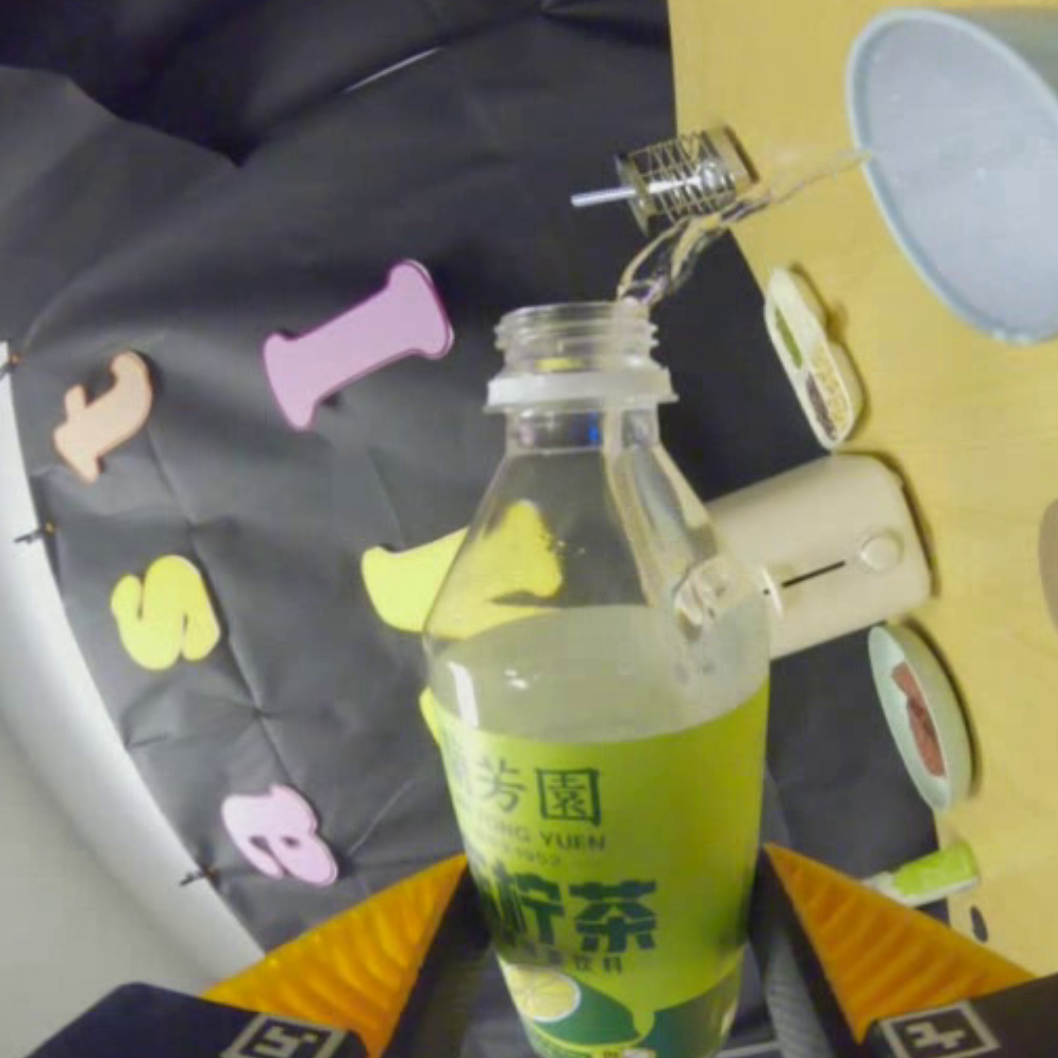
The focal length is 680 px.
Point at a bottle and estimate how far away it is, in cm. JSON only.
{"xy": [596, 627], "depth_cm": 9.8}
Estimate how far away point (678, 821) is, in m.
0.101
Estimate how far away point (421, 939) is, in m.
0.096
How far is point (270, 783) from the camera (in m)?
0.937
